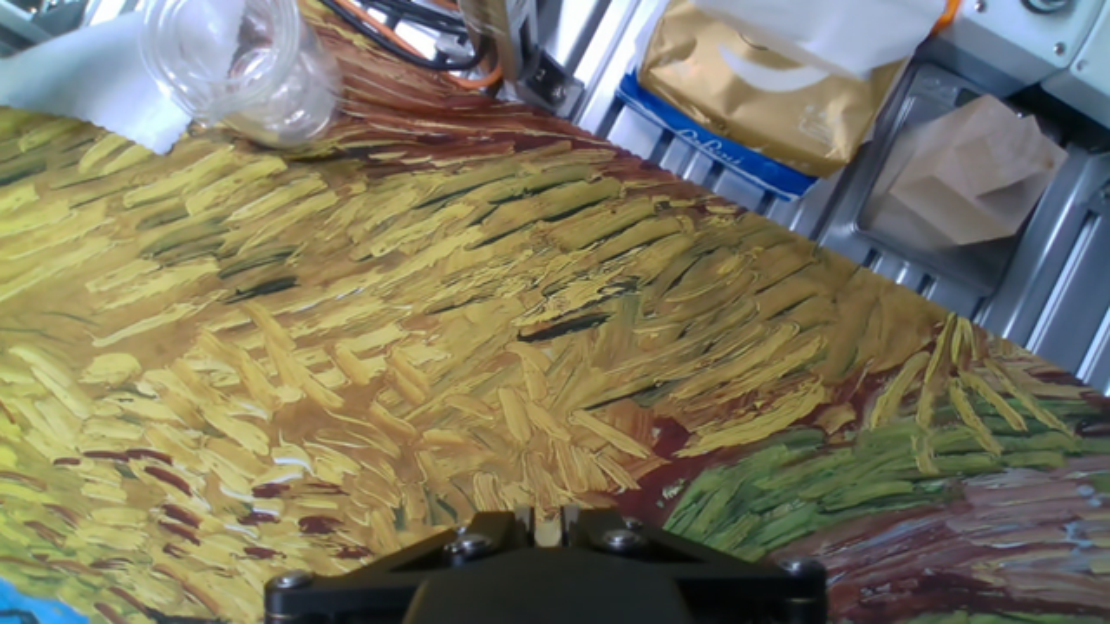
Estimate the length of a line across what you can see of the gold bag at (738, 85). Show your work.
Physical span ≈ 13.4 cm
Opposite edges: (643, 58), (872, 123)
Apparent span = √((872 - 643)² + (123 - 58)²) = 238 px
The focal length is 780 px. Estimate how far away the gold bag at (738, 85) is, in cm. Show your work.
Depth = focal length × physical span / apparent span = 780 × 13.4 / 238 = 43.9 cm
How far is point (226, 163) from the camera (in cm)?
51.5
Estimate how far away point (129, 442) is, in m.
0.511
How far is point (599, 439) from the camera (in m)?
0.516
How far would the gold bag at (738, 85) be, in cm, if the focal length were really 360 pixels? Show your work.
Depth = focal length × physical span / apparent span = 360 × 13.4 / 238 = 20.3 cm
